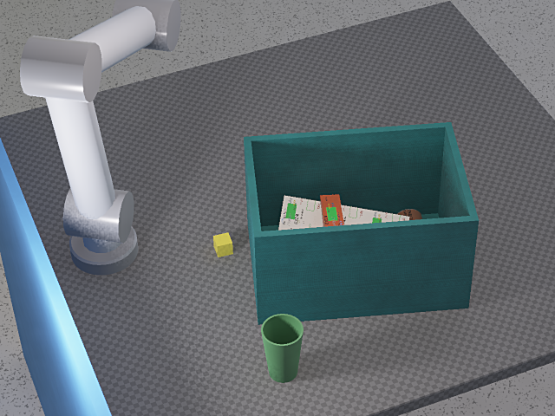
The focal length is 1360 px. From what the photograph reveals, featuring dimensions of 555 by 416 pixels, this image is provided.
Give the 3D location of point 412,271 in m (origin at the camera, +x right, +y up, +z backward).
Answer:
(0.235, -0.111, -2.360)

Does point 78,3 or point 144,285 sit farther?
point 78,3

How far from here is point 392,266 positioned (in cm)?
234.7

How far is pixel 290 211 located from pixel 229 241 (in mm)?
130

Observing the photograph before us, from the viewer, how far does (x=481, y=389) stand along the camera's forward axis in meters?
3.26

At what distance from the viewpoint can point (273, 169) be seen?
8.204 feet

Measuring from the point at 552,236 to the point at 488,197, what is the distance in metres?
0.15

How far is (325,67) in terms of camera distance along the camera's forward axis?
9.713 ft

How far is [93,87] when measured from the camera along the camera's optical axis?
2.19 meters

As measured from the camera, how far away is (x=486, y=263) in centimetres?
252.1

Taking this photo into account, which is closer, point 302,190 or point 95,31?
point 95,31

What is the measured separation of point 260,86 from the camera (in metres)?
2.92

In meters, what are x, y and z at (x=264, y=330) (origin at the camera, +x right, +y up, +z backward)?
(-0.023, -0.206, -2.277)

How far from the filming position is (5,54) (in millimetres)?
4269

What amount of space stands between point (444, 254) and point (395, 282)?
0.10 metres

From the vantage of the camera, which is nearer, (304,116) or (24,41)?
(304,116)

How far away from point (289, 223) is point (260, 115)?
0.42m

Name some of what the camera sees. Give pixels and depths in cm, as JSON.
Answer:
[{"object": "cup", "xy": [282, 346], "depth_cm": 224.1}]
